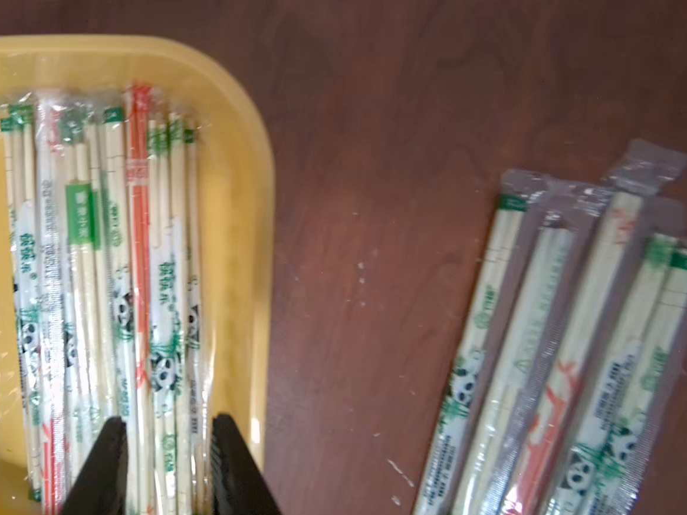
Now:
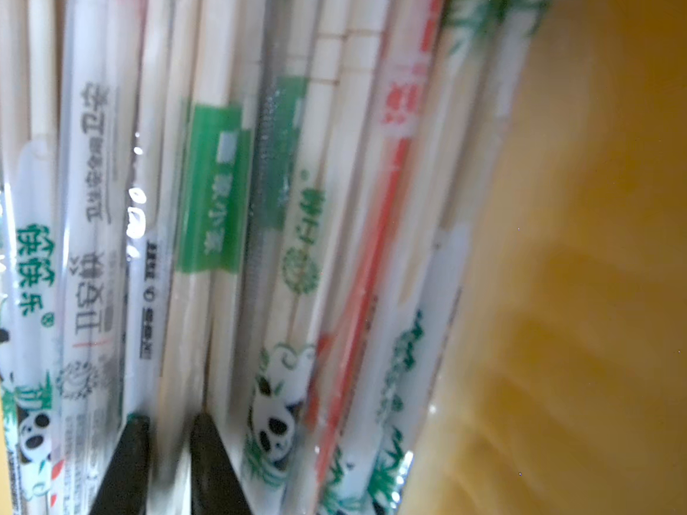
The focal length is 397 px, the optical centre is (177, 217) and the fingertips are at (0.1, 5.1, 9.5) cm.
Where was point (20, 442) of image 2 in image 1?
[22, 340]
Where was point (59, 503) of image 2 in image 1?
[41, 373]
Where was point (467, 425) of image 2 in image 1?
[225, 316]
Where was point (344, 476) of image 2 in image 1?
[154, 333]
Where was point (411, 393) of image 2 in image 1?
[177, 292]
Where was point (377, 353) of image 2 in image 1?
[153, 271]
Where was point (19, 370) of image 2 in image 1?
[22, 302]
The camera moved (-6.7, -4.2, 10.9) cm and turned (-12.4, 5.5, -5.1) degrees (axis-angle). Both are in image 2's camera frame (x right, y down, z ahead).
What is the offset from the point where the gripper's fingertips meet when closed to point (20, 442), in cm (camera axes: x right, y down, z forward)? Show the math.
Match in image 1: (22, 340)
Lens distortion: small
With the camera's turn undone = (22, 340) rotated by (12.4, -5.5, 5.1) degrees = (-23, 238)
Disparity in y = 238 - 442 = -204 px
Pixels from centre = 238 - 217 = 21 px
Depth = (focal length × move down - pixels from centre × move ahead) / disparity = (397 × (-4.2) - 21 × 10.9) / (-204) = (-1667.4 - 228.9) / (-204) = -1896.3 / (-204) = 9.3 cm
Right of the camera ≈ -3.7 cm
Down from the camera ≈ 4.9 cm
From the fingertips = (right, down, depth) - fingertips = (-3.7, 4.9, 9.3) - (0.1, 5.1, 9.5) = (-3.8, -0.2, -0.2) cm
Between the fingers? maybe
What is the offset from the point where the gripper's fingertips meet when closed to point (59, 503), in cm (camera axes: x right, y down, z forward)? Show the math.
Match in image 1: (41, 373)
Lens distortion: small
With the camera's turn undone = (41, 373) rotated by (12.4, -5.5, 5.1) degrees = (-4, 270)
Disparity in y = 270 - 503 = -233 px
Pixels from centre = 270 - 217 = 53 px
Depth = (focal length × move down - pixels from centre × move ahead) / disparity = (397 × (-4.2) - 53 × 10.9) / (-233) = (-1667.4 - 577.7) / (-233) = -2245.1 / (-233) = 9.6 cm
Right of the camera ≈ -2.9 cm
Down from the camera ≈ 6.5 cm
From the fingertips = (right, down, depth) - fingertips = (-2.9, 6.5, 9.6) - (0.1, 5.1, 9.5) = (-3.0, 1.4, 0.1) cm
Between the fingers? maybe
